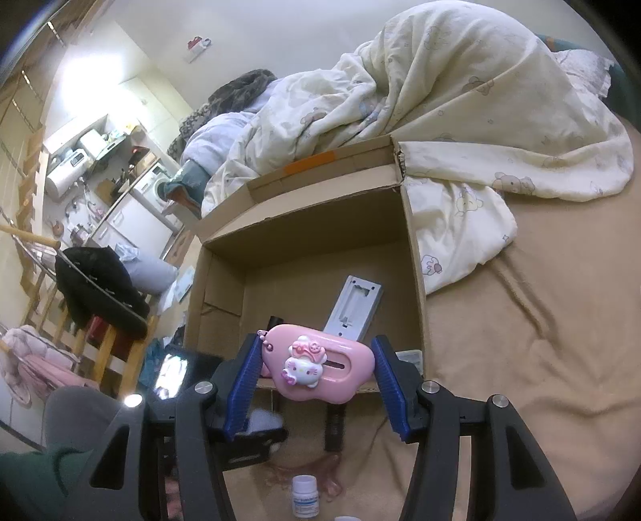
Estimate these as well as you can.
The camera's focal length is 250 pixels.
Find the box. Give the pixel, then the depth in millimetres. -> [417, 281], 184 millimetres
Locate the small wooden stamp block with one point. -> No small wooden stamp block in view.
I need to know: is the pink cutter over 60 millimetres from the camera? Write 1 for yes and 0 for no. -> 1
